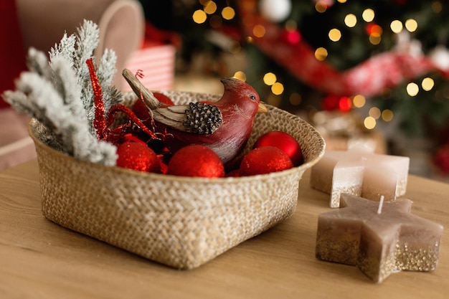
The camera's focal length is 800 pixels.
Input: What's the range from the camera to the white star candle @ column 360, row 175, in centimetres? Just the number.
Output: 77.2
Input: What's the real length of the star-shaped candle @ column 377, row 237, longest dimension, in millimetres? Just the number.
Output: 101
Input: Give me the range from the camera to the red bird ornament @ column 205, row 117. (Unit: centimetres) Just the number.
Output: 70.2
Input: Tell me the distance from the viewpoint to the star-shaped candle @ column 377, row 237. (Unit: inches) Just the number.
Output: 25.1
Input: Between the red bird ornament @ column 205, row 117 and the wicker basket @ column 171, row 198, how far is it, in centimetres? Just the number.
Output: 10.8
